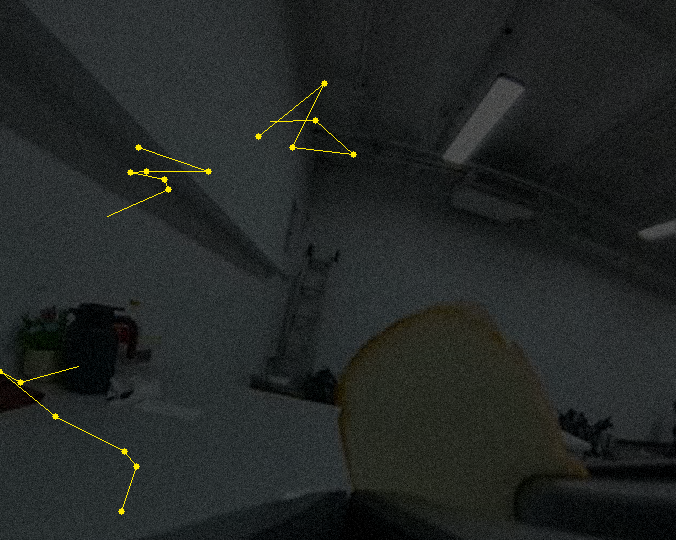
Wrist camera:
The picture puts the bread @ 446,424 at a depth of 0.12 m.
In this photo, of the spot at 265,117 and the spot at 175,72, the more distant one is the spot at 265,117.
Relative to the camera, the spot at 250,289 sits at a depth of 2.60 m.
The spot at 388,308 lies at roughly 3.66 m from the camera.
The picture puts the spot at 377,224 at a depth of 3.90 m.
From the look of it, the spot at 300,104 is 2.59 m from the camera.
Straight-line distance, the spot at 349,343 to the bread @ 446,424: 3.51 m.
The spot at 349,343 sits 3.55 m from the camera.
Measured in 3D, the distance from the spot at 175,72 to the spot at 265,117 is 0.99 m.
